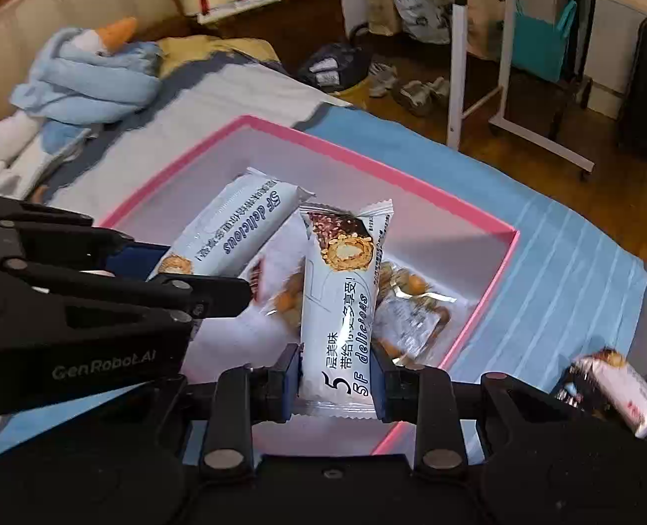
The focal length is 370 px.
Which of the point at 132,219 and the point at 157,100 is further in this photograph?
the point at 157,100

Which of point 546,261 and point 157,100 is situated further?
point 157,100

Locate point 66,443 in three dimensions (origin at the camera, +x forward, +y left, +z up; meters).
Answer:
(0.052, 0.049, -0.034)

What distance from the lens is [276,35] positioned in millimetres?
928

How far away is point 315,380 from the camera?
133 millimetres

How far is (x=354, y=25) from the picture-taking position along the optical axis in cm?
150.4

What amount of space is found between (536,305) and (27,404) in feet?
1.162

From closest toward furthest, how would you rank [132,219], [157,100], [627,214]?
1. [132,219]
2. [157,100]
3. [627,214]

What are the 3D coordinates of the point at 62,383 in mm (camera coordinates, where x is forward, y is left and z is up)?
(68, 62, -28)

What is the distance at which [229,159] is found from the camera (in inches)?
14.75

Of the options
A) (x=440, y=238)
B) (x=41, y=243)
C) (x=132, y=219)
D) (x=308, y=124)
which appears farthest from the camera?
(x=308, y=124)

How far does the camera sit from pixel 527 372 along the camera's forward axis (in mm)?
265

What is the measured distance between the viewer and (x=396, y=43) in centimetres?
150.7

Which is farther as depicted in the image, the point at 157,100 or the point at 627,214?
the point at 627,214

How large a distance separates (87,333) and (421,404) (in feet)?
0.263

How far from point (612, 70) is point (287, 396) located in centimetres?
161.1

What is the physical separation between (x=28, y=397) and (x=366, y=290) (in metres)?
0.122

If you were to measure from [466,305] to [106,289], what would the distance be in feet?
0.906

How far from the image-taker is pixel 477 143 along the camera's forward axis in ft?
3.609

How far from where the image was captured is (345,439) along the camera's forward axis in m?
0.259

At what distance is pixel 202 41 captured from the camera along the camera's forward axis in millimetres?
851

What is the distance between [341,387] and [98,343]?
0.087m

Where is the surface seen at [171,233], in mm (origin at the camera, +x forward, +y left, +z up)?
(358, 156, 31)
